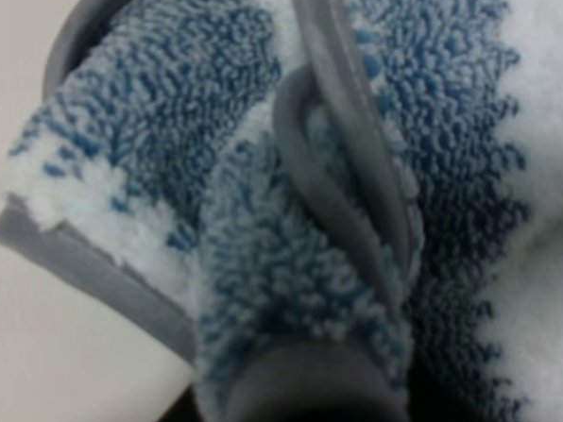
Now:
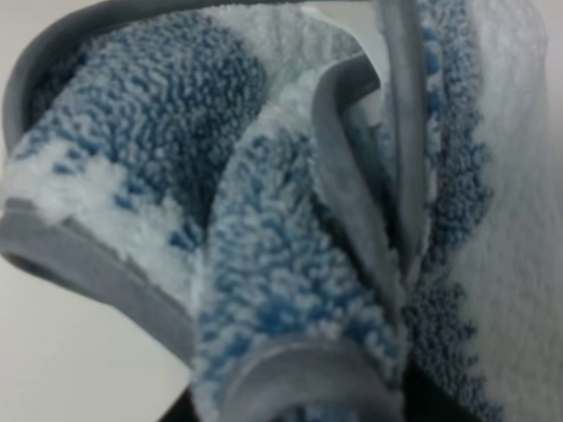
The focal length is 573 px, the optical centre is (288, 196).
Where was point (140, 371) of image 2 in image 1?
out of view
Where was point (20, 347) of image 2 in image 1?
out of view
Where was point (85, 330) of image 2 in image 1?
out of view
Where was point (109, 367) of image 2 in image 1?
out of view
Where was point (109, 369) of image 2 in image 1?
out of view
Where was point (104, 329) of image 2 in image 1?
out of view
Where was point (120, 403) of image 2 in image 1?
out of view
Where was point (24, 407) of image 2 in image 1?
out of view
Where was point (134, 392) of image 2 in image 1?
out of view
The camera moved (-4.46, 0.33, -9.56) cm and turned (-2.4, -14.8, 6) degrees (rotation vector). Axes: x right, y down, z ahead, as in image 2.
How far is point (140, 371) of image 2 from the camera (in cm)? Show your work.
In image 1: out of view, so can't triangulate
Estimated depth ~ 19.6 cm
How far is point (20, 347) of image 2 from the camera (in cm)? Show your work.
In image 1: out of view, so can't triangulate
Estimated depth ~ 18.9 cm
